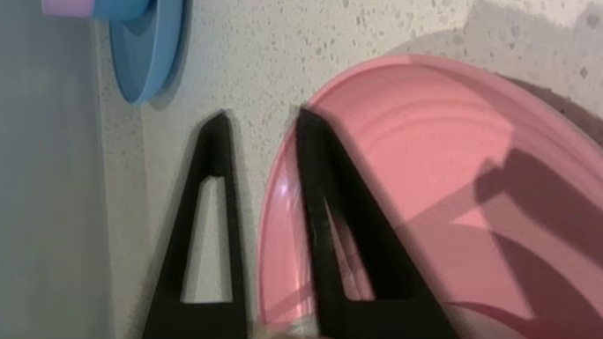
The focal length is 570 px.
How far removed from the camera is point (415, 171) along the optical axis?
21.1 centimetres

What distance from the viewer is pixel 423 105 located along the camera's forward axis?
7.84 inches

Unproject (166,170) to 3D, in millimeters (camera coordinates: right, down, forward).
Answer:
(-120, 1, 492)

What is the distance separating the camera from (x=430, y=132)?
0.658ft

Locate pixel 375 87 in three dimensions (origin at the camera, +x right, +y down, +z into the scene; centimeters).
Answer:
(2.5, -2.9, 21.1)

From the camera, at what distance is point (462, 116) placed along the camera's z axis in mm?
188

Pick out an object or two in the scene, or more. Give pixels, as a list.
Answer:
- plate (525, 252)

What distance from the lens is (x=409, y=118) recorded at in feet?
0.68

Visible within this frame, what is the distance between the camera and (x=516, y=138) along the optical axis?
0.570 ft

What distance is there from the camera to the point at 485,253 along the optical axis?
19.0 centimetres

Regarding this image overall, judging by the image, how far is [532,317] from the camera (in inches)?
7.07
